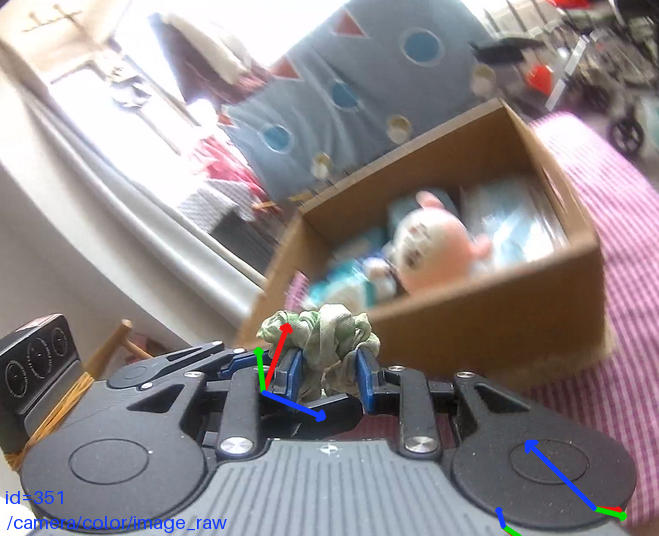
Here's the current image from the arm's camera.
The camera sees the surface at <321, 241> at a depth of 55.4 centimetres.
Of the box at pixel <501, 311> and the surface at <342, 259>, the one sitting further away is the surface at <342, 259>.
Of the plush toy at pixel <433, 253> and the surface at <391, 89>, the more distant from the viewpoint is the surface at <391, 89>.
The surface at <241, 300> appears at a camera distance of 133.7 centimetres.
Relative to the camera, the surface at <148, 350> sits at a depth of 131.3 centimetres.
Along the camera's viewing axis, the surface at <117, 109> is 140.3 centimetres out.
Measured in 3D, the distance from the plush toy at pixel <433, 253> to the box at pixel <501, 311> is 12.6 centimetres.
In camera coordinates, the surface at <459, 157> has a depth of 38.7 centimetres.
